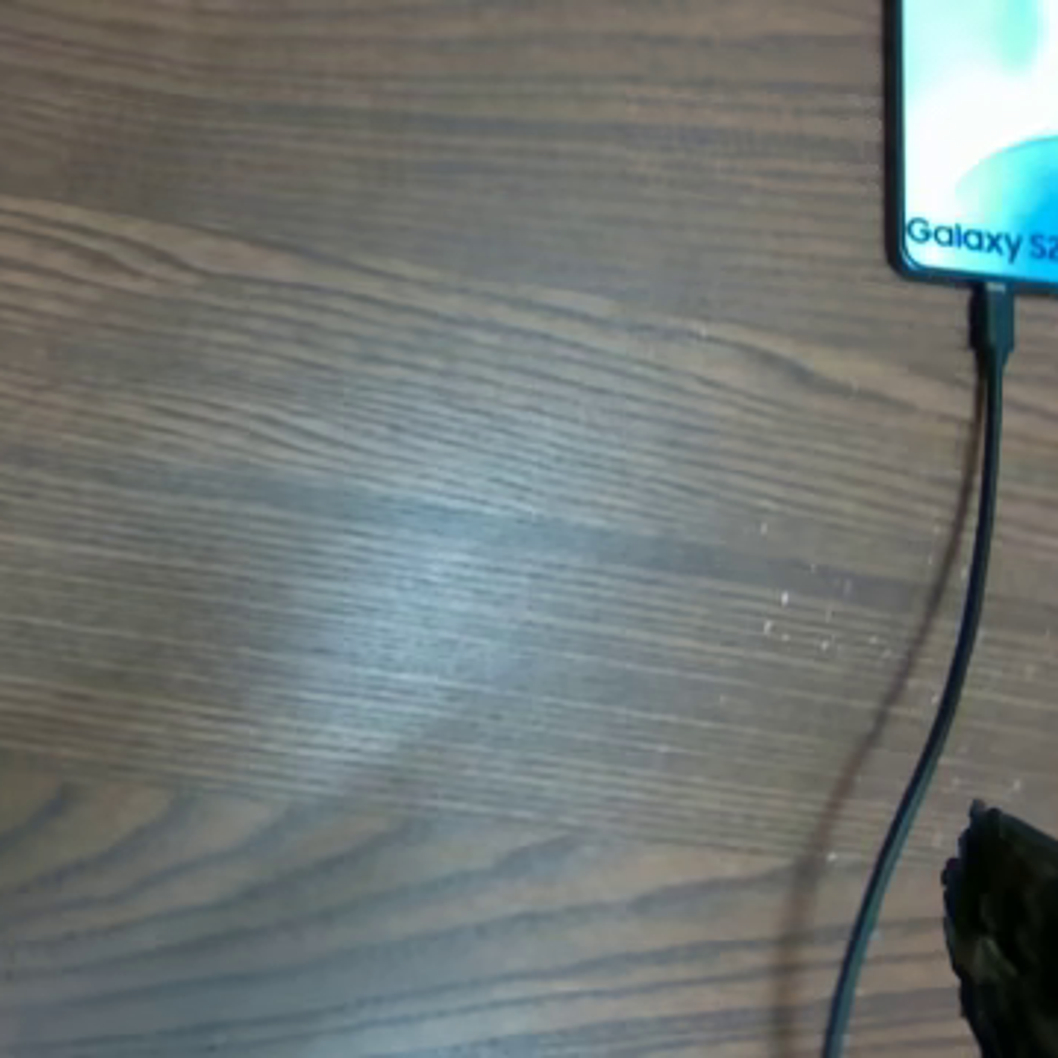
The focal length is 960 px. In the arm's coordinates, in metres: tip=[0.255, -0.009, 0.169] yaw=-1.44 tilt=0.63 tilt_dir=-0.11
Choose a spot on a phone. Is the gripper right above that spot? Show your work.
Phone: pixel (988, 57)
Going straight down, the gripper lands at: (325, 747)
Error right in the picture ≈ 0.219 m
Error up in the picture ≈ 0.232 m
Picture right, in the arm's axes = (cos(yaw), sin(yaw)) = (cos(-1.44), sin(-1.44)) = (0.130, -0.991)
Picture up, in the arm's axes = (-sin(yaw), cos(yaw)) = (0.991, 0.130)
Move = error right · picture right + error up · picture up = 0.219 · (0.130, -0.991) + 0.232 · (0.991, 0.130) = (0.258, -0.187) m
New position = tip + move = (0.255, -0.009) + (0.258, -0.187) = (0.513, -0.196) m
Length of the move = √(0.258² + (-0.187)²) = 0.319 m
Lined up (within 0.02 m)? 0.319 ≥ 0.02, so no
